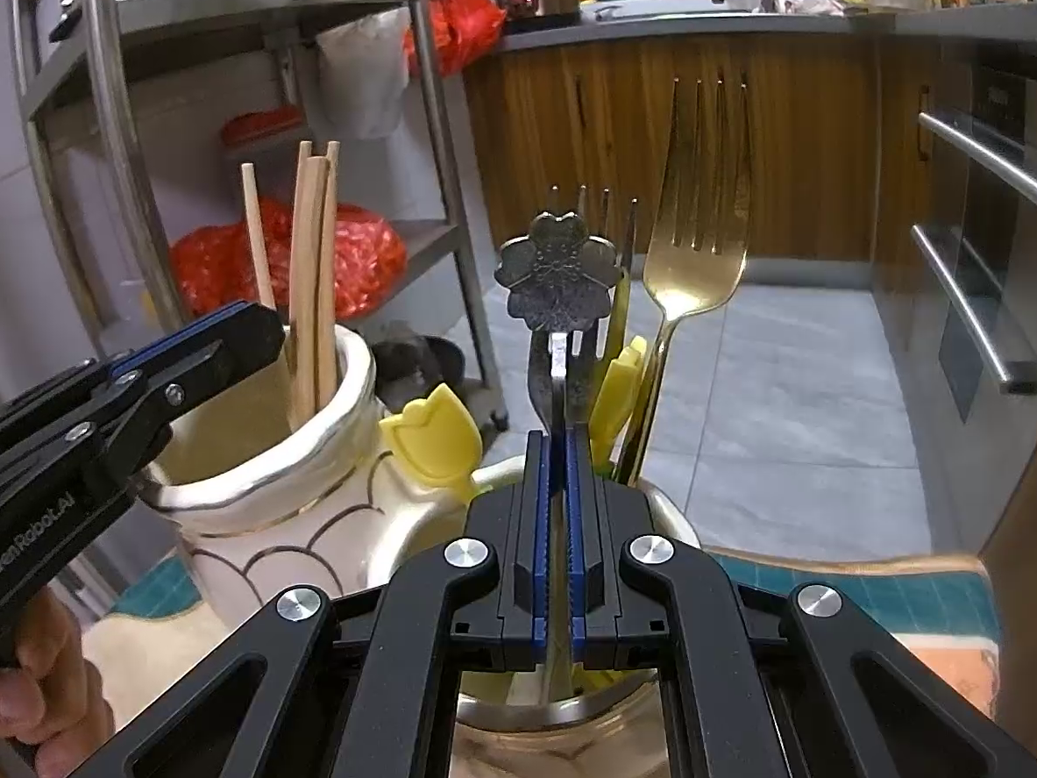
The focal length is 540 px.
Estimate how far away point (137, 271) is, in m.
0.672
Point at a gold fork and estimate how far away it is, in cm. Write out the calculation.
Pixel: (692, 270)
Edge pixels: (644, 274), (734, 288)
Apparent size = √((734 - 644)² + (288 - 274)²) = 91 px
Physical size ≈ 2.4 cm
Depth = focal length × physical size / apparent size = 540 × 2.4 / 91 = 14.2 cm
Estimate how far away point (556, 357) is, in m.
0.126
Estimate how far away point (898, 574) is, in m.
0.208
